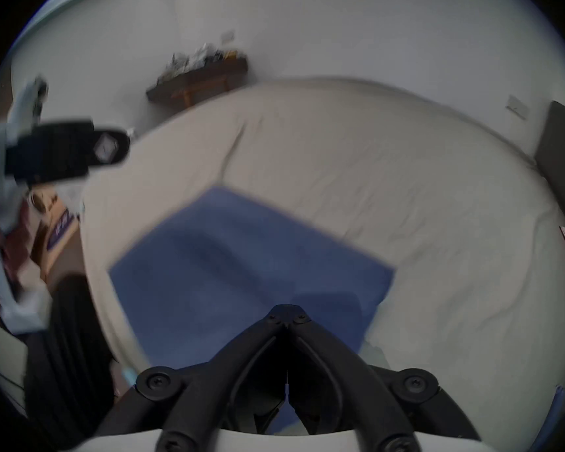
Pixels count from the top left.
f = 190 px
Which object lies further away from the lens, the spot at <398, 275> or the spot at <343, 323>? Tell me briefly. Looks like the spot at <398, 275>.
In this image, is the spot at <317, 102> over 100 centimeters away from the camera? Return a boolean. false
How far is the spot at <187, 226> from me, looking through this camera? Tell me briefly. Maybe 23.7 centimeters.
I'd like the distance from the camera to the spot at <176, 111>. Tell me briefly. Maybe 169.0 centimeters.
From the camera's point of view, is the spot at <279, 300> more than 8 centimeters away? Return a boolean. true
